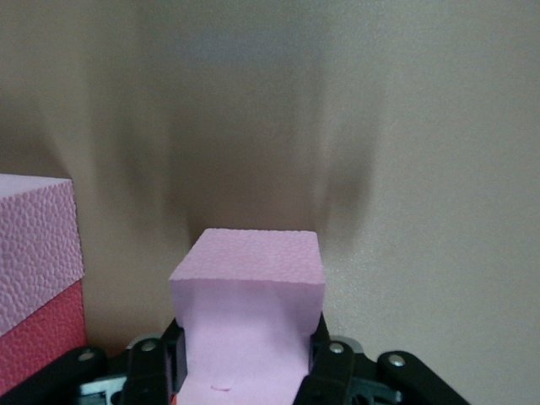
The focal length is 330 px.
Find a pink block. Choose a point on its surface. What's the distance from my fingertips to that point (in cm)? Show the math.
Where the fingertips would meet: pixel (252, 329), depth: about 16.4 cm
Pink block: pixel (248, 287), depth: about 11.7 cm
Forward = object depth - fingertip depth = 11.7 - 16.4 = -4.7 cm
Right of the fingertips: about 0.2 cm
Down from the fingertips: about -3.3 cm
Total distance = sqrt(forward^2 + right^2 + down^2) = sqrt((-4.7)^2 + 0.2^2 + (-3.3)^2) = 5.7 cm
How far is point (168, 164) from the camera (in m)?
0.171
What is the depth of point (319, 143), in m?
0.162
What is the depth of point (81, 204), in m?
0.181
